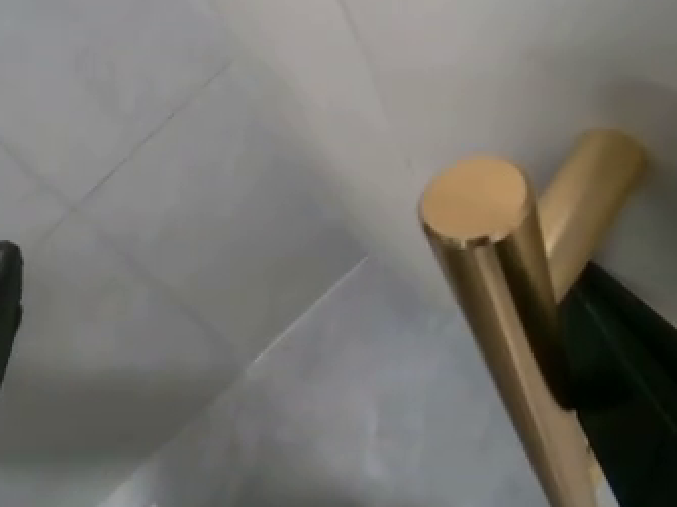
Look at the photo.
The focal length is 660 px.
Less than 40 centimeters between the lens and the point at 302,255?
Nope.
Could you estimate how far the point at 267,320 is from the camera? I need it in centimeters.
80.5 centimeters.
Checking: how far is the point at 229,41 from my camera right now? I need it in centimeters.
55.2 centimeters.
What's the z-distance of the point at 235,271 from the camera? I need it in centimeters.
72.7 centimeters.
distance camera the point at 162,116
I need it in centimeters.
55.6 centimeters.
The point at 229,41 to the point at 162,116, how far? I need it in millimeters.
83 millimeters.
